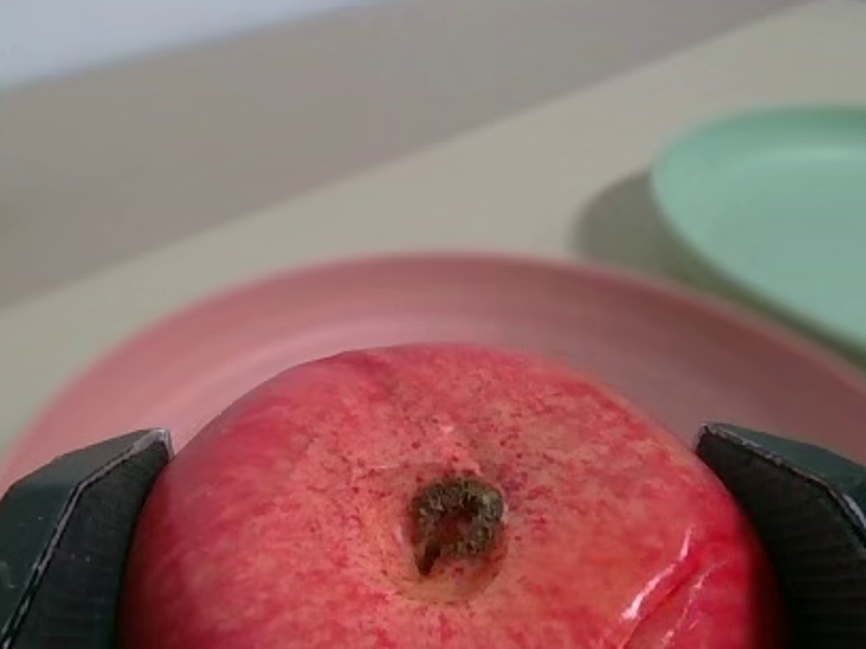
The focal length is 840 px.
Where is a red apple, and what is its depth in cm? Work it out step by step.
Location: (447, 616)
Edges: (124, 618), (771, 618)
Apparent span = 771 - 124 = 647 px
Real span ≈ 5.8 cm
Depth = focal length * real span / apparent span = 840 * 5.8 / 647 = 7.5 cm
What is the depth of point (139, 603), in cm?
7.6
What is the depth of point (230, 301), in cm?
23.3
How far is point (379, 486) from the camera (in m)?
0.08
